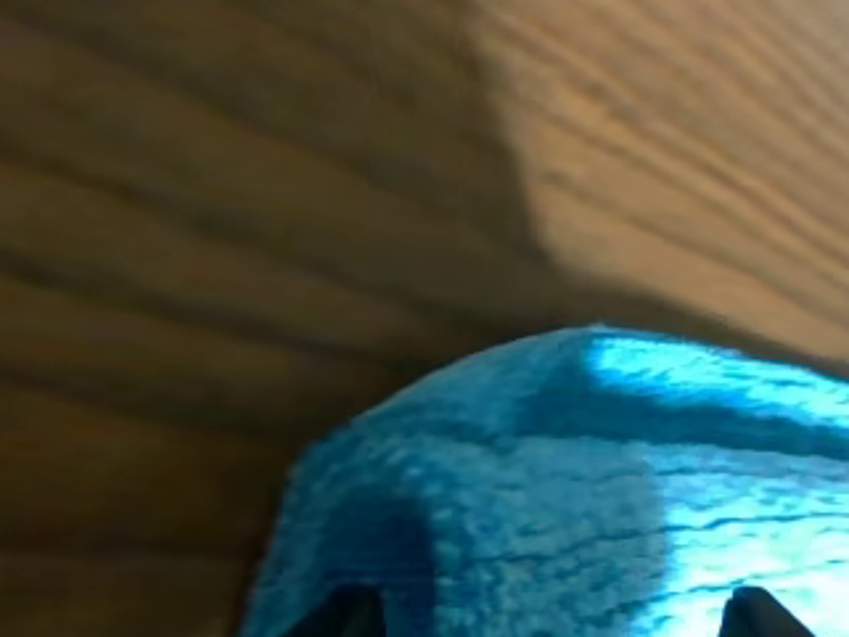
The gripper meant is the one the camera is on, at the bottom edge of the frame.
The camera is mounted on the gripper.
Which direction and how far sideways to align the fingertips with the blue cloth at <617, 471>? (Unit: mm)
I'd say 11 mm to the right.
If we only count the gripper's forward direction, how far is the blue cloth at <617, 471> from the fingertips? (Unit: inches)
Approximately 0.9 in.
